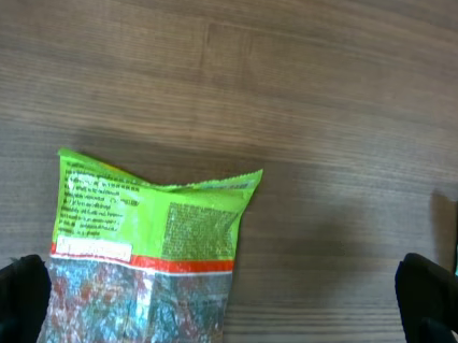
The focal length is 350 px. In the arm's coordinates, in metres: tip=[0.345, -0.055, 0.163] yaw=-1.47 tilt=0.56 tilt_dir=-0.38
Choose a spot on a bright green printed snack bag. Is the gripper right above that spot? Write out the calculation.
Bright green printed snack bag: pixel (145, 236)
Going straight down, the gripper lands at: (161, 207)
Gap right in the picture: about -0.010 m
Gap up in the picture: about -0.020 m
Picture right, in the arm's axes = (cos(yaw), sin(yaw)) = (cos(-1.47), sin(-1.47)) = (0.101, -0.995)
Picture up, in the arm's axes = (-sin(yaw), cos(yaw)) = (0.995, 0.101)
Move = gap right * picture right + gap up * picture up = -0.010 * (0.101, -0.995) + (-0.020) * (0.995, 0.101) = (-0.021, 0.008) m
Goal = tip + move = (0.345, -0.055) + (-0.021, 0.008) = (0.324, -0.047) m
Distance to move = sqrt((-0.021)^2 + 0.008^2) = 0.022 m
Lined up (within 0.02 m)? 0.022 >= 0.02, so no
